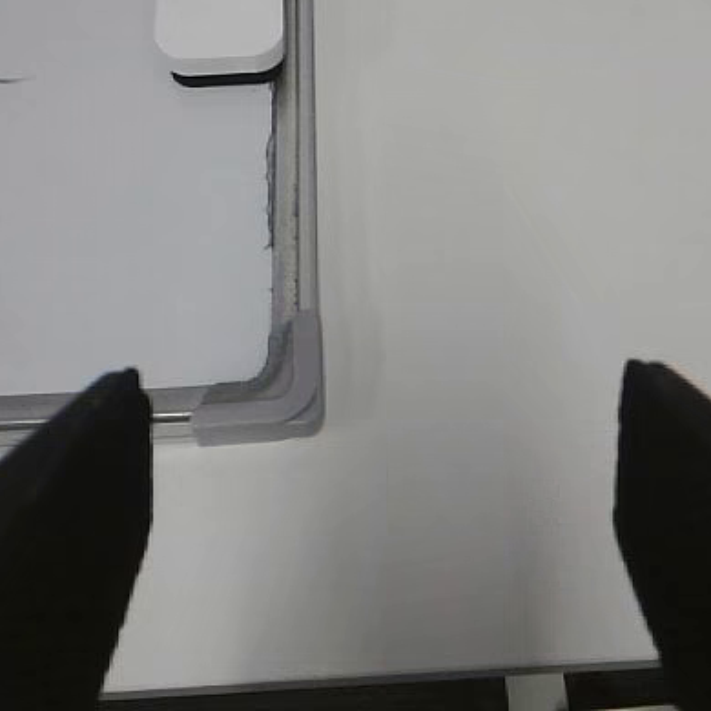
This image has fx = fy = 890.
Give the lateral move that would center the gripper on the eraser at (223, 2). 7.0cm to the left
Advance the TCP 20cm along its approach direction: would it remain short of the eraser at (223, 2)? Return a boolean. True
